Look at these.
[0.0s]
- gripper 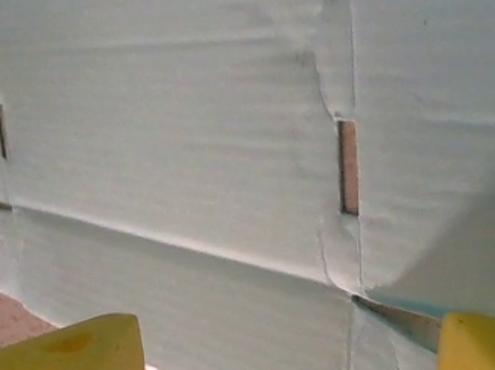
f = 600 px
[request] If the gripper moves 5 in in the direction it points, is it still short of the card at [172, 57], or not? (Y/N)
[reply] N
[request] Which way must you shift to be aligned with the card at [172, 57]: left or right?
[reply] Hmm, left.
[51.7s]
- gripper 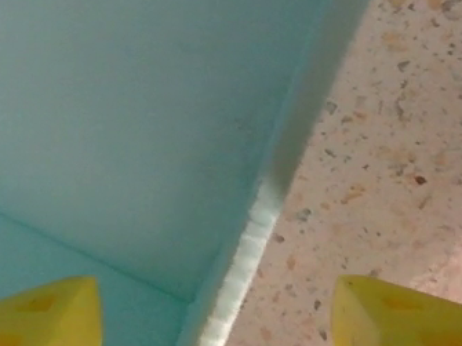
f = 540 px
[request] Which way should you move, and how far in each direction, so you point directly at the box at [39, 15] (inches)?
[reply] Translate 1.7 in to the left and 1.3 in up.
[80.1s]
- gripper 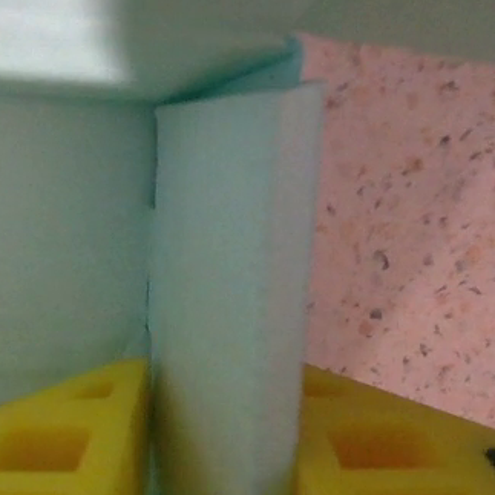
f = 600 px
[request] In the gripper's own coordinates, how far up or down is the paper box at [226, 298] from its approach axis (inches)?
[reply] Approximately 1.2 in up.
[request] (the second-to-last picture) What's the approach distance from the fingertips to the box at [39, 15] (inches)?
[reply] 2.4 in.
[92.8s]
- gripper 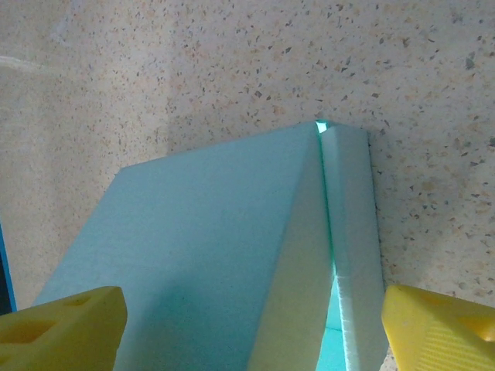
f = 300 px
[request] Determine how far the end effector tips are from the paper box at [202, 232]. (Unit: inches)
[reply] Around 1.2 in, I'd say.
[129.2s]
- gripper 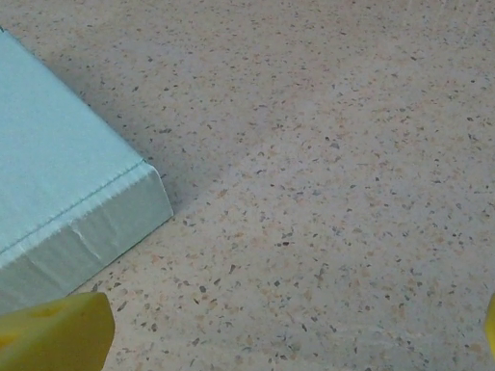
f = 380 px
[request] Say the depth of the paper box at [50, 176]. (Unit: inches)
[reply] 6.0 in or so.
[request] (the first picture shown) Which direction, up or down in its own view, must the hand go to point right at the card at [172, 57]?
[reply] Should be up.
